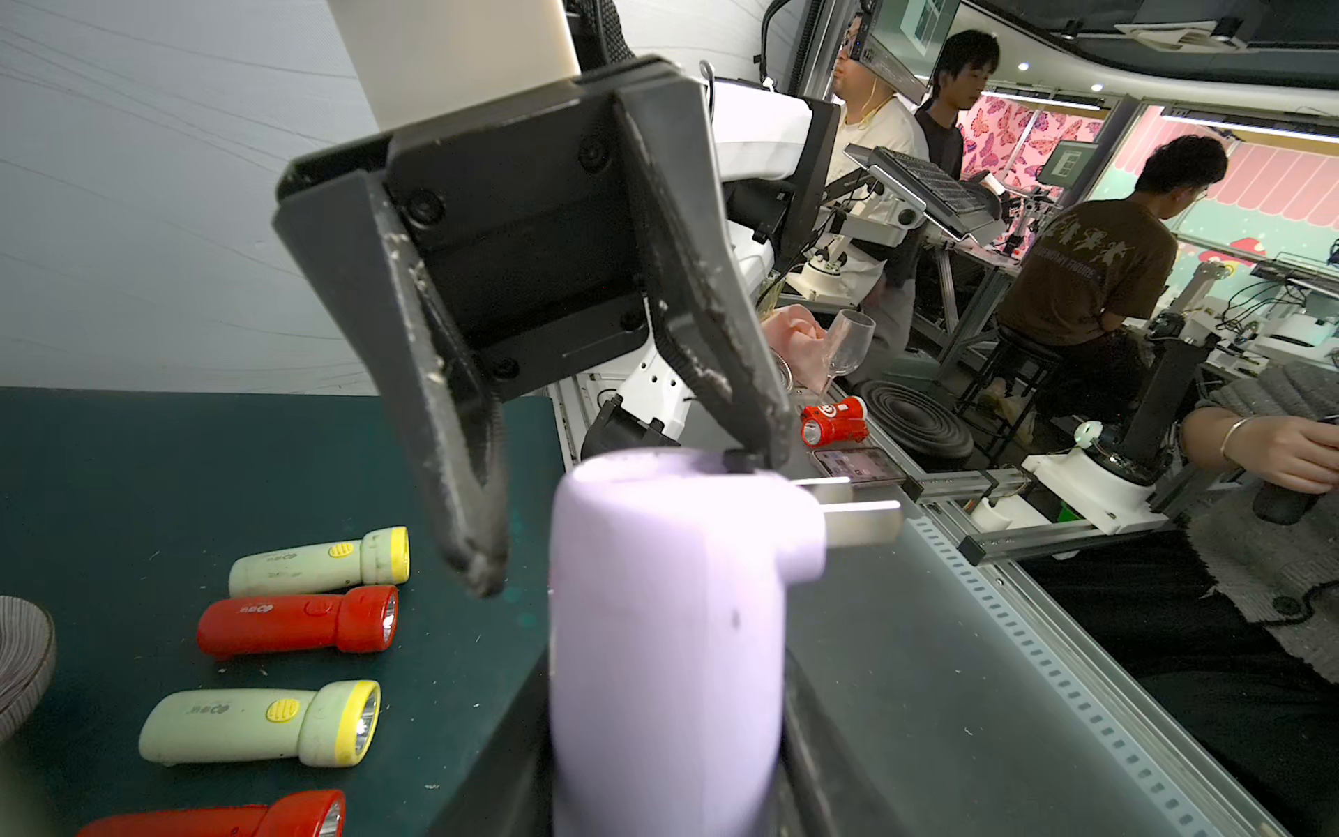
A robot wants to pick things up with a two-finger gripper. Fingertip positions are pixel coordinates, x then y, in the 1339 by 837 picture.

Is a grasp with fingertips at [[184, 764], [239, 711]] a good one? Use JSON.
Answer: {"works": false, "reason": "too_narrow"}

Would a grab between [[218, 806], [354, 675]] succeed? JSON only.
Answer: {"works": true}

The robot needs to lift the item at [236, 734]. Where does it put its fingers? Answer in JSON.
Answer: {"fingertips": [[245, 797], [305, 684]]}

